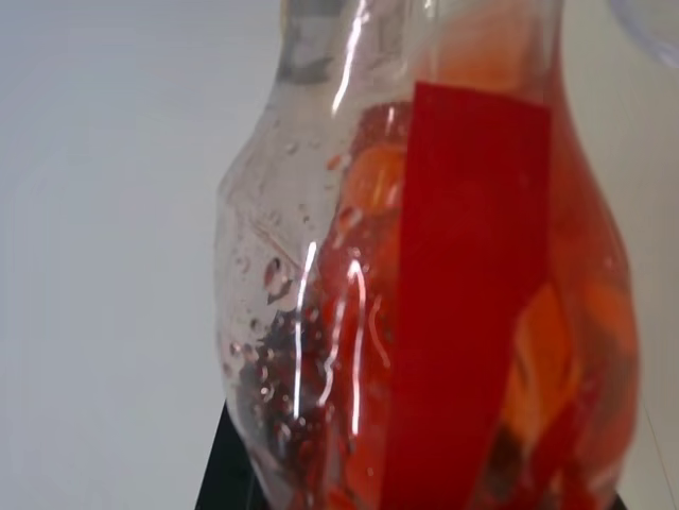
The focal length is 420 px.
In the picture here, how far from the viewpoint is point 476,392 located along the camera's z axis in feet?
0.38

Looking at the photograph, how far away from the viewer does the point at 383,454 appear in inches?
2.51

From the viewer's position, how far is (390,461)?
0.06 m

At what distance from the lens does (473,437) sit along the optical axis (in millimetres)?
76

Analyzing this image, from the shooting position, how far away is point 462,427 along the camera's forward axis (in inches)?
3.23

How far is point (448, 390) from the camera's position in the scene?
10.8cm

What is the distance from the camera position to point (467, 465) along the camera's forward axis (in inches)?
2.48
